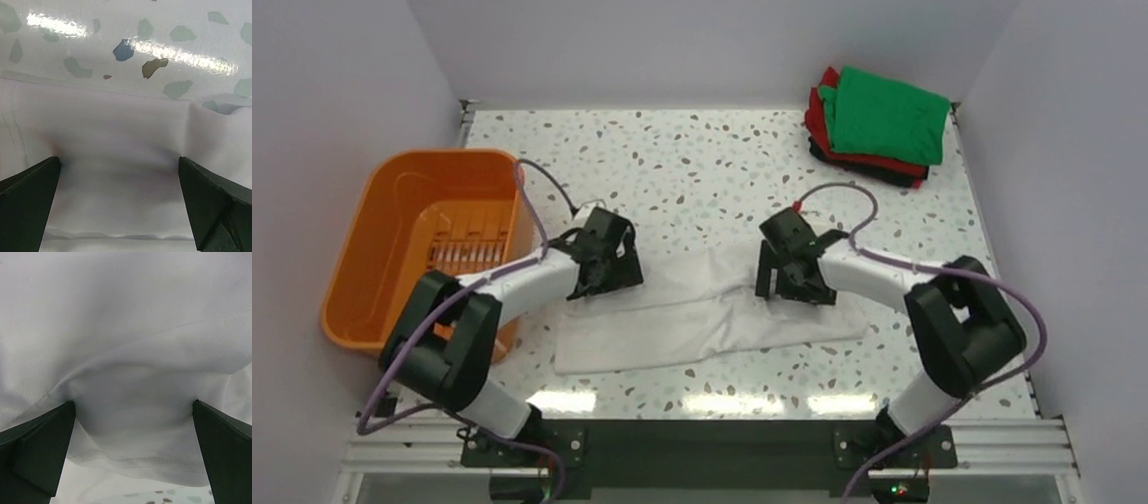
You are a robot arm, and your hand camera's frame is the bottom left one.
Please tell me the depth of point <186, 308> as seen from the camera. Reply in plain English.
119 millimeters.

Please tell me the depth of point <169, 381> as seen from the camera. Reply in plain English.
135 millimeters.

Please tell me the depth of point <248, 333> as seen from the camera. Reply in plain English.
122 millimeters.

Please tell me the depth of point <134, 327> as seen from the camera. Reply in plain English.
123 millimeters.

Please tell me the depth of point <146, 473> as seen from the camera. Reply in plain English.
162 millimeters.

